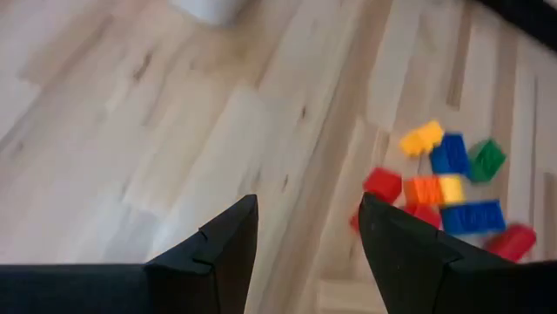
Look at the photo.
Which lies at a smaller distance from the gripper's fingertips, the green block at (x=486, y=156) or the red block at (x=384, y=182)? The red block.
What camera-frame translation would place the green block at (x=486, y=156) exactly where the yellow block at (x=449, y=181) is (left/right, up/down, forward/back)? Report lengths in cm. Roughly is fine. Left 6 cm; down 3 cm; back 3 cm.
